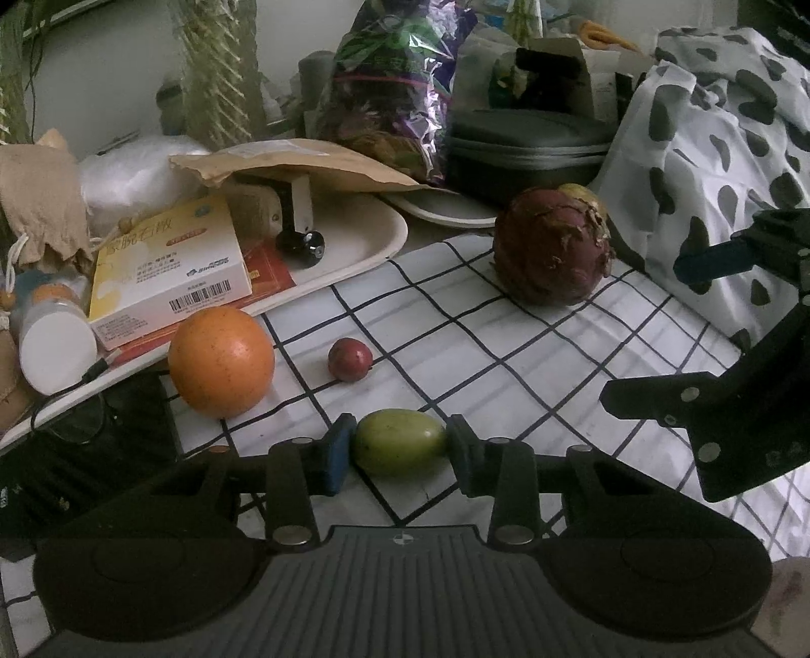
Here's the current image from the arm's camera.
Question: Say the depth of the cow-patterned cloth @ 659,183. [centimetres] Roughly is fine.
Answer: 25

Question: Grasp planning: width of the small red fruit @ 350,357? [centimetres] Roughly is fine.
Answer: 2

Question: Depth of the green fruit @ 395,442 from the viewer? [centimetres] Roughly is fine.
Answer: 13

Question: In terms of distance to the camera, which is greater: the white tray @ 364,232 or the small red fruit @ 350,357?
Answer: white tray

